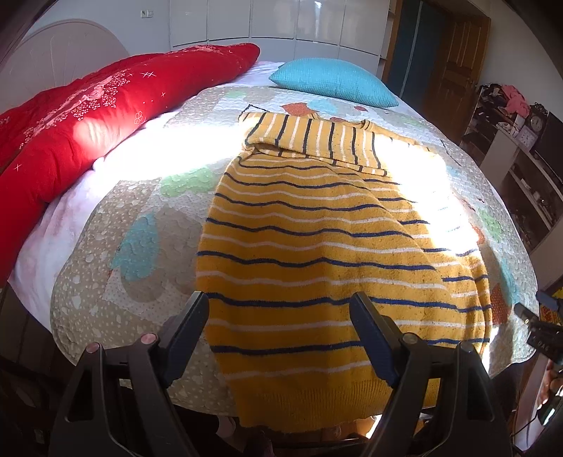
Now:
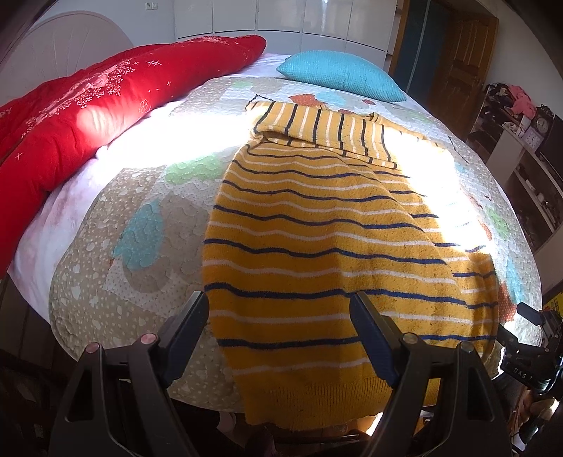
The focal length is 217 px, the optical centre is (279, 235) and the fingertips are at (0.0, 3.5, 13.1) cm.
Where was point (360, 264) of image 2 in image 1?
[347, 272]
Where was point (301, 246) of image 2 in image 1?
[290, 256]
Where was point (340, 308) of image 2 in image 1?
[327, 315]
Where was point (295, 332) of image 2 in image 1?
[284, 338]
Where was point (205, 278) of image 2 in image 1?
[198, 289]
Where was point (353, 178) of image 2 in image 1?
[342, 187]
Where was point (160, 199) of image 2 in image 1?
[155, 212]
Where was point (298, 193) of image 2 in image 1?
[288, 204]
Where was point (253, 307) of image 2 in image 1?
[244, 315]
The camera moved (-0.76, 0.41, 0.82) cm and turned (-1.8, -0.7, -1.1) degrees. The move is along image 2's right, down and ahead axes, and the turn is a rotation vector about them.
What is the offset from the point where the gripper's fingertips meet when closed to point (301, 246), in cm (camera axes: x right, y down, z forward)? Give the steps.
Same point in image 1: (290, 256)
Lens distortion: small
Without the rotation = (290, 256) rotated by (1.8, 0.7, 1.1) degrees = (292, 249)
Parallax in x = 292 - 301 = -9 px, too small to triangulate
Depth by eye ≈ 19.6 cm
Right of the camera = (x - centre x) × depth / focal length = (301 - 279) × 19.6 / 217 = 2.0 cm
Down from the camera = (y - centre y) × depth / focal length = (246 - 235) × 19.6 / 217 = 1.0 cm
From the fingertips = (right, down, depth) - fingertips = (2.0, 1.0, 19.6) - (0.0, 3.5, 13.1) = (2.0, -2.5, 6.5) cm
Between the fingers? no
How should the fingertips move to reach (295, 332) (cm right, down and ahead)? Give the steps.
Same point in image 1: (284, 338)
Lens distortion: too large to triangulate
Depth by eye ≈ 15.4 cm
Right of the camera ≈ 1.2 cm
Down from the camera ≈ 7.4 cm
From the fingertips = (right, down, depth) - fingertips = (1.2, 7.4, 15.4) - (0.0, 3.5, 13.1) = (1.2, 3.9, 2.3) cm
Between the fingers? no
